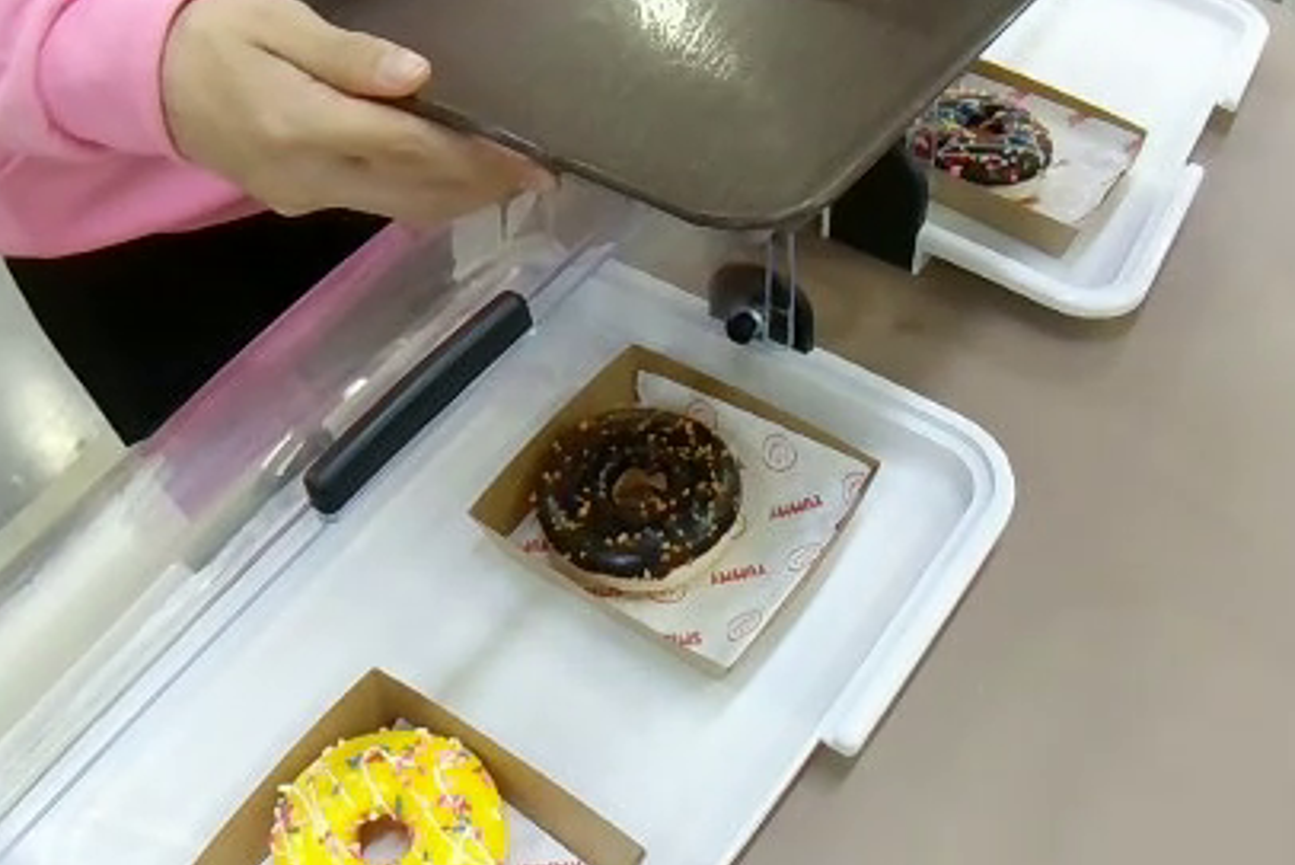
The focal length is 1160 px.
The yellow donut near (x=416, y=780), as compared with the dark chocolate donut near (x=636, y=486), is found further to the left in the image.
If the yellow donut near (x=416, y=780) were picked up and set down at the white display tray near (x=680, y=754), it would have traveled across the image to the right.
The way the dark chocolate donut near (x=636, y=486) must go, vertically in the frame, to land at the yellow donut near (x=416, y=780) is down.
In image terms, the vertical direction the dark chocolate donut near (x=636, y=486) must move to reach the white display tray near (x=680, y=754) is down.
